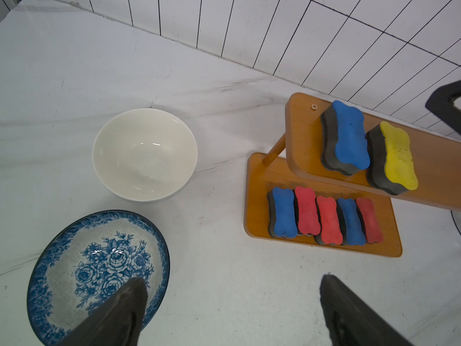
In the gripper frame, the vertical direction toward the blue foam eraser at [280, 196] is down.
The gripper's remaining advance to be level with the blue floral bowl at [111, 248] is 106 mm.
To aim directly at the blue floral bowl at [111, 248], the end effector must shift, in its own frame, down.
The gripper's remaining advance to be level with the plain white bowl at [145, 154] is 207 mm.
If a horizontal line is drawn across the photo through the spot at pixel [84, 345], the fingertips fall above it.
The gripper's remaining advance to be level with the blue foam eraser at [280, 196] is 188 mm.
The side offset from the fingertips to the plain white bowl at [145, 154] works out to 121 mm left.
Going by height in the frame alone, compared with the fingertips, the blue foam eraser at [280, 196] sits higher.
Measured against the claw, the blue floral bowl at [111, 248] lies left.
